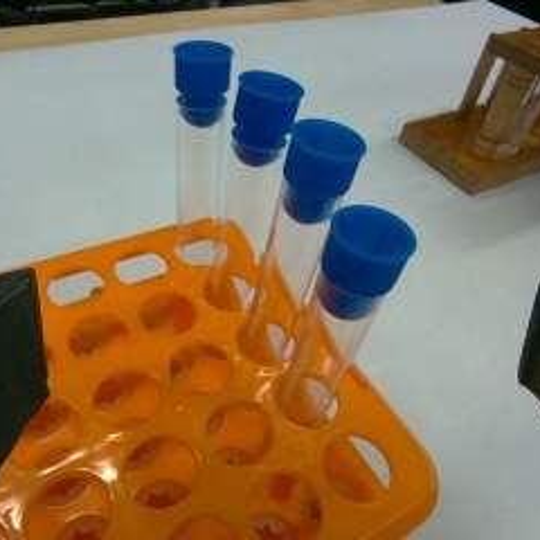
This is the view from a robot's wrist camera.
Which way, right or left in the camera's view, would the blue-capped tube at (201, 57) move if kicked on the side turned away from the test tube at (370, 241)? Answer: right
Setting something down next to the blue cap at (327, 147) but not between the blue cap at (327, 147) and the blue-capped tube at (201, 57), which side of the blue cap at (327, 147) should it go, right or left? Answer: right
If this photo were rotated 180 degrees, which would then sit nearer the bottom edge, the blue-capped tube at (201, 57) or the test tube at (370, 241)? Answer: the blue-capped tube
